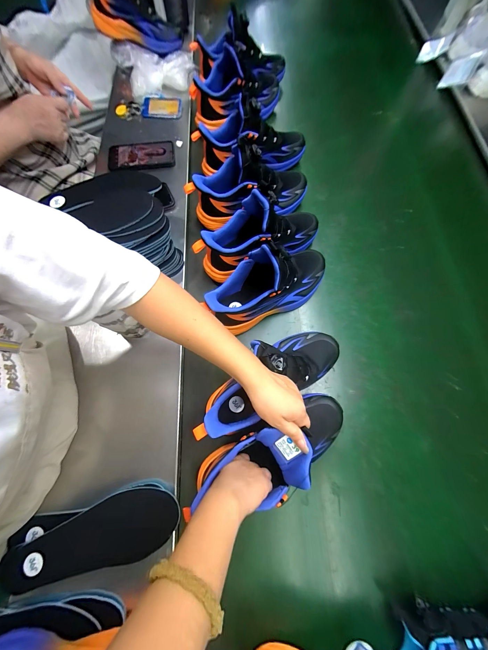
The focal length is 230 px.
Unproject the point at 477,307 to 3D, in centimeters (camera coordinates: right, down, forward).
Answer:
(51.8, -4.0, 51.3)

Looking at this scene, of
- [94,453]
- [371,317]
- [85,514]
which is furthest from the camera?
[371,317]

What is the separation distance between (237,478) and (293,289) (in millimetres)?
319

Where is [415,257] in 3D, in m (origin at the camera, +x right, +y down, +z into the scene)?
(0.404, -0.160, 0.541)

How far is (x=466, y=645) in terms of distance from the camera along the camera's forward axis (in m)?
0.30

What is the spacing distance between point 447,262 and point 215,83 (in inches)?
29.40

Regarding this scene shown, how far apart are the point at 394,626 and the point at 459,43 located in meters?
1.53

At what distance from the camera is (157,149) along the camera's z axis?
605 millimetres

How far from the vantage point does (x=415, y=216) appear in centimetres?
58.6

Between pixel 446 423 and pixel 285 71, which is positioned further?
pixel 285 71

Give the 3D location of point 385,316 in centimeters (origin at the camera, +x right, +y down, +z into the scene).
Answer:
(30.7, -2.0, 50.3)

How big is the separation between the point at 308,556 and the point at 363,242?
24.65 inches

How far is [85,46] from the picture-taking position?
82.2cm

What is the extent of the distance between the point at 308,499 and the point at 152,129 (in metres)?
0.98

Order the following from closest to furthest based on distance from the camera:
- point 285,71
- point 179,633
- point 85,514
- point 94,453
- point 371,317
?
point 179,633
point 85,514
point 94,453
point 371,317
point 285,71

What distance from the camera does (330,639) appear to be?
13.94 inches

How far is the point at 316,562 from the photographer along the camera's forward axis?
0.38m

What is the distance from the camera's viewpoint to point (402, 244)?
1.803 feet

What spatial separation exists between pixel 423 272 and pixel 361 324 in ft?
0.67

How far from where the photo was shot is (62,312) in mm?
216

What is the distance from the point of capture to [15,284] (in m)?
0.18

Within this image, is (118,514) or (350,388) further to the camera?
(350,388)

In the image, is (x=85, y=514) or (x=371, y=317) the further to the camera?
(x=371, y=317)
